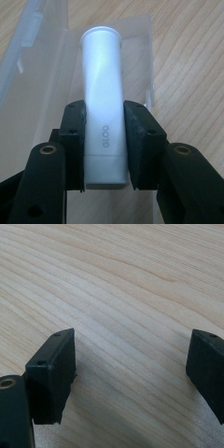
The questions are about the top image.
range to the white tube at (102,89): 10 cm.
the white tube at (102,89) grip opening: 2 cm.
